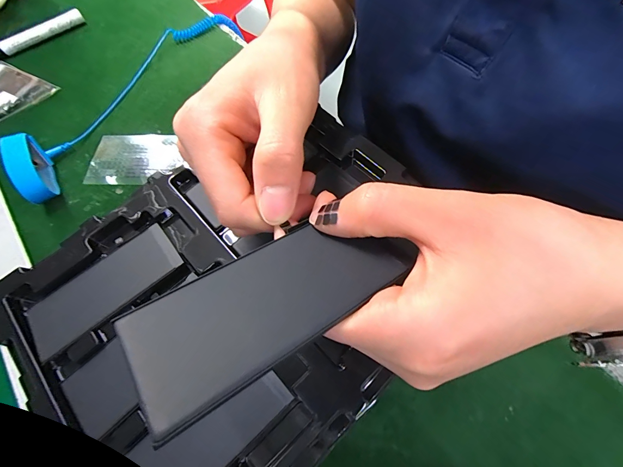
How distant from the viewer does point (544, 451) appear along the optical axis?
0.663 ft

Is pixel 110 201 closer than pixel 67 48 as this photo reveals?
Yes

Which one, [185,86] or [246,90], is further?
[185,86]

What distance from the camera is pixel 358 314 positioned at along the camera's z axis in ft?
0.351

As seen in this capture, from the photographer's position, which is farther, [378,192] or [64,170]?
[64,170]

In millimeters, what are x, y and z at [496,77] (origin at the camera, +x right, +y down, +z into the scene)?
(98, -83, 170)

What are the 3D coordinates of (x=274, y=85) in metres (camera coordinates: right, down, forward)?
(-0.017, -0.067, 0.145)

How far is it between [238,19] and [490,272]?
117.6 cm

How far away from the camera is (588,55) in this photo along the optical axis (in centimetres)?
14.3

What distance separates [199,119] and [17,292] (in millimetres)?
186

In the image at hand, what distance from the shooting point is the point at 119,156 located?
12.58 inches

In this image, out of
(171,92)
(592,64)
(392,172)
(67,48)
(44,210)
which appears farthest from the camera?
(67,48)

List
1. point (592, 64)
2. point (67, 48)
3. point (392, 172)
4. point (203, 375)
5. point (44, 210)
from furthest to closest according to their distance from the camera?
point (67, 48) > point (44, 210) > point (392, 172) > point (592, 64) > point (203, 375)

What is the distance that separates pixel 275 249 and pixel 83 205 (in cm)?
25.9

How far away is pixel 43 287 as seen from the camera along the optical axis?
0.214 meters

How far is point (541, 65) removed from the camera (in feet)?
0.511

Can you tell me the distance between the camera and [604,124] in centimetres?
15.1

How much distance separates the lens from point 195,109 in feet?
0.460

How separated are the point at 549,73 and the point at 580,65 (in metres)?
0.012

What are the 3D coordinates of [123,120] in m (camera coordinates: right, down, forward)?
(-0.200, -0.120, 0.342)

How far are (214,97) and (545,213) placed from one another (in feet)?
0.455

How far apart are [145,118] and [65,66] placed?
142mm

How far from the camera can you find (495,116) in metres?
0.179
